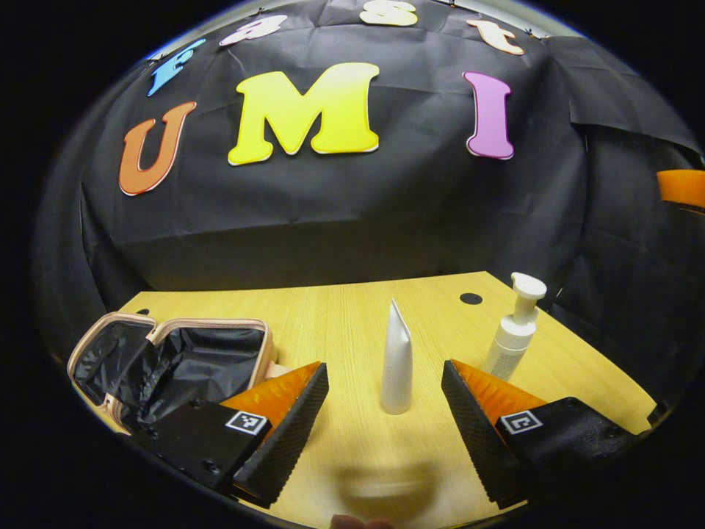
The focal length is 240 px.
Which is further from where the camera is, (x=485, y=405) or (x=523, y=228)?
(x=523, y=228)

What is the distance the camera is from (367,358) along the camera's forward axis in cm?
30.8

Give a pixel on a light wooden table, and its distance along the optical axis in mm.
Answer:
(355, 308), 439 mm

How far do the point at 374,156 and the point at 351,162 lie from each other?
0.05 metres

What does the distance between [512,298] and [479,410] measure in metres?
0.46

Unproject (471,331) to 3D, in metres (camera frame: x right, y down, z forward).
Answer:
(0.199, 0.131, 0.342)

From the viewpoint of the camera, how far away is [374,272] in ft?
1.74

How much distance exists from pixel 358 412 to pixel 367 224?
0.39 meters

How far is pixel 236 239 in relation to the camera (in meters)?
0.47

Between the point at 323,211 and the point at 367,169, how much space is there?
13.4cm

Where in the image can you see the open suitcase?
(172, 353)

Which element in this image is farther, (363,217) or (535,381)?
(363,217)

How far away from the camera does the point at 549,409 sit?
0.05m

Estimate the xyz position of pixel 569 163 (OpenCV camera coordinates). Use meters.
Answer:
(0.596, -0.341, 0.378)

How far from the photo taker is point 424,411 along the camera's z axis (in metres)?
0.21

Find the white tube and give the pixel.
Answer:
[396, 360]

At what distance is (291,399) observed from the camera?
0.316 ft

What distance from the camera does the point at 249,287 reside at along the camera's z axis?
20.54 inches

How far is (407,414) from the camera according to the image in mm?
209

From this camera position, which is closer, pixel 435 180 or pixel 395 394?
pixel 395 394
